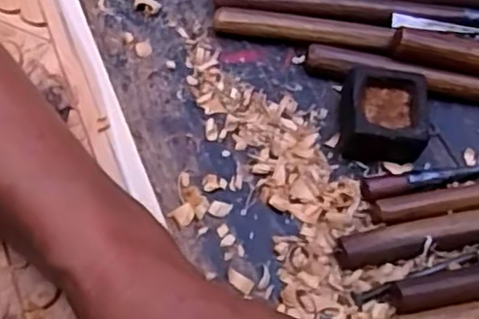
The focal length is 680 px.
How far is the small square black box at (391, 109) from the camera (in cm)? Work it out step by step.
Opposite edges: (383, 69), (383, 161)
Actual span ≈ 5.3 cm
Span in the image = 161 − 69 = 92 px
Depth = focal length × actual span ÷ span in the image = 680 × 5.3 ÷ 92 = 39.2 cm
